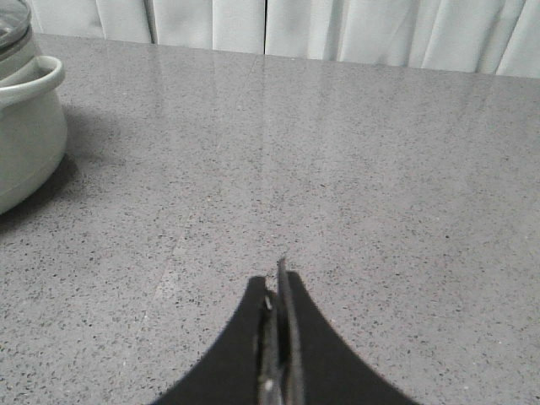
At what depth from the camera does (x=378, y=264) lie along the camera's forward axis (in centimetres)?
34.7

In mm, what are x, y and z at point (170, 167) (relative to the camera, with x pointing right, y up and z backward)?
(-103, 27, -443)

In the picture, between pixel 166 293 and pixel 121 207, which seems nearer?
pixel 166 293

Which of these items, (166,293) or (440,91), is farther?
(440,91)

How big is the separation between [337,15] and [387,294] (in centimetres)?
50.1

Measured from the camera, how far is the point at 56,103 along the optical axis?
0.39 meters

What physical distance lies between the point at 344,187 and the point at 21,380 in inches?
12.29

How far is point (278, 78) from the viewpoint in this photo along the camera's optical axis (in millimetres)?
639

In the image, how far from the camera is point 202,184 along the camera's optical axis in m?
0.42

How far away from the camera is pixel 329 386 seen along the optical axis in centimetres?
6.5

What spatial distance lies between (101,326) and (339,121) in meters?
0.37

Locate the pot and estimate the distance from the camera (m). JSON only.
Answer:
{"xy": [25, 143], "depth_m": 0.341}

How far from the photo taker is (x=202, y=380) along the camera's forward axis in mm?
68

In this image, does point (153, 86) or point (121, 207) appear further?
point (153, 86)

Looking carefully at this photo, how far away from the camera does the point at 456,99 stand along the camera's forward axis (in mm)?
606

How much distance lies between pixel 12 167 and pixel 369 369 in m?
0.35

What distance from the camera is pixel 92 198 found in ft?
1.30

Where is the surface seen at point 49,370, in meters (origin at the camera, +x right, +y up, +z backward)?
(-0.138, -0.112, -0.264)
